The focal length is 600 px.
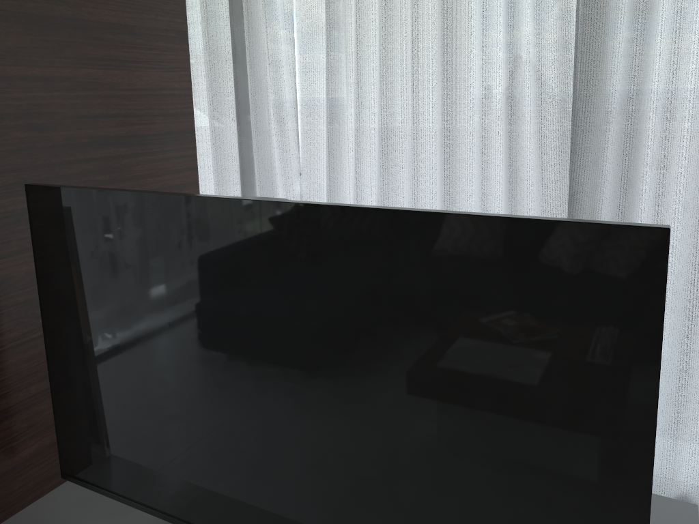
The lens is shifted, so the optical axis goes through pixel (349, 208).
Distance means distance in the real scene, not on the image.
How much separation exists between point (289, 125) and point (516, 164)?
38.5 inches

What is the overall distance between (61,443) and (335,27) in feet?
5.50

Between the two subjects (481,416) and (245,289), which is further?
(245,289)

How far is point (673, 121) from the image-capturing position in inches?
73.4

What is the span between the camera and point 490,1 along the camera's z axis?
2.09 m

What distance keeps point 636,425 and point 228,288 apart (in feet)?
2.20

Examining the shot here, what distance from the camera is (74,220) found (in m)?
1.24

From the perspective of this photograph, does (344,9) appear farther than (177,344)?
Yes

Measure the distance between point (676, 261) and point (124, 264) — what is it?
1692 mm

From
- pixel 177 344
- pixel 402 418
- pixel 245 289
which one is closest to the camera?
pixel 402 418

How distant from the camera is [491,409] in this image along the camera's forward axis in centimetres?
88

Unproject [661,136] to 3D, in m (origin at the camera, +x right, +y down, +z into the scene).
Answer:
(0.98, -0.22, 1.88)

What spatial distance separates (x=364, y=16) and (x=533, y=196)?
3.08 ft

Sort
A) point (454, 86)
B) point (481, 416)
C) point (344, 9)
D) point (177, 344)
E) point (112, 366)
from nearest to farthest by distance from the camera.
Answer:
point (481, 416) → point (177, 344) → point (112, 366) → point (454, 86) → point (344, 9)

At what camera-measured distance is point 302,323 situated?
39.8 inches

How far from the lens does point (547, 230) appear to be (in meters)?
0.79

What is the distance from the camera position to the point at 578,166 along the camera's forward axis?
6.60 feet

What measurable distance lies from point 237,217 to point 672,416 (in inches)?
67.6

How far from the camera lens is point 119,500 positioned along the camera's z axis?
133 cm

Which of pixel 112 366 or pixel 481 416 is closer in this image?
pixel 481 416

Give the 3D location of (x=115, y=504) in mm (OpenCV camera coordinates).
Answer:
(-566, 715, 1455)

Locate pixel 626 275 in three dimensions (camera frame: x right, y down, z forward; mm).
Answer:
(348, 84, 758)

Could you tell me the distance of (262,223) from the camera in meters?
1.01
